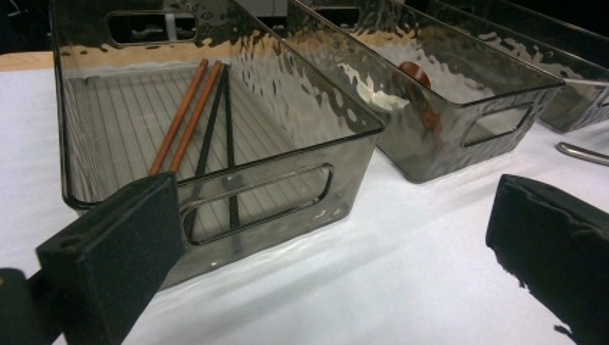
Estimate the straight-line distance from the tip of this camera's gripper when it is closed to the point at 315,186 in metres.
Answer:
0.129

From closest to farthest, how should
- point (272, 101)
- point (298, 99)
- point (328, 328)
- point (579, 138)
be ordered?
point (328, 328), point (298, 99), point (272, 101), point (579, 138)

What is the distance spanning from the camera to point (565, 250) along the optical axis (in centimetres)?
6.5

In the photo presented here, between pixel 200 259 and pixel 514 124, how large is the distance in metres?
0.328

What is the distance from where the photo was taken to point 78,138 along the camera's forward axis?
163 mm

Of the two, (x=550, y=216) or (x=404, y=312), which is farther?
(x=404, y=312)

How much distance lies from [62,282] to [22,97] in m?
0.323

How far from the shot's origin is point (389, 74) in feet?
0.824

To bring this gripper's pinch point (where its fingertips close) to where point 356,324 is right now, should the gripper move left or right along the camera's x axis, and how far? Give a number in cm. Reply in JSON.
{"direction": "right", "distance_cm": 1.9}

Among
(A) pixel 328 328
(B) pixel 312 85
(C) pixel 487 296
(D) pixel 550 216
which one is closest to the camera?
(D) pixel 550 216

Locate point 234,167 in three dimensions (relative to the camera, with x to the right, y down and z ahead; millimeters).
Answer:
(-31, -3, 138)

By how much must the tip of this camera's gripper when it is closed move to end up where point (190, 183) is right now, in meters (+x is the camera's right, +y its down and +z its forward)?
(-0.057, -0.003, 0.014)

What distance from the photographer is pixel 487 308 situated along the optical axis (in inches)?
7.41

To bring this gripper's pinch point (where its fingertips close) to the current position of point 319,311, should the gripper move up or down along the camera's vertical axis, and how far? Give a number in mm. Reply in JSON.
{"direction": "down", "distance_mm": 70}

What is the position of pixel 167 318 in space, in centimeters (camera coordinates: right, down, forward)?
(-7.1, 7.5, 16.1)

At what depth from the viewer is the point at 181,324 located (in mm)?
160

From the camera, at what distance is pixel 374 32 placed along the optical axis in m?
0.455

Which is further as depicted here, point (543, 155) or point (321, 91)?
point (543, 155)

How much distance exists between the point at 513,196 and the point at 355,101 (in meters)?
0.129

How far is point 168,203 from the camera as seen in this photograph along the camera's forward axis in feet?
0.249

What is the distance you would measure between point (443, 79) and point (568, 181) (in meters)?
0.171

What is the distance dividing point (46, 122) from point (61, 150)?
0.571 feet

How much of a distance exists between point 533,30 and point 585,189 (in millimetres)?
322

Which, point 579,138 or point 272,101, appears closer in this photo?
point 272,101

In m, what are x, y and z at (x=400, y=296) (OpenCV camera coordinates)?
(0.057, 0.074, 0.186)

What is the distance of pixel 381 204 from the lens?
240 millimetres

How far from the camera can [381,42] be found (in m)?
0.454
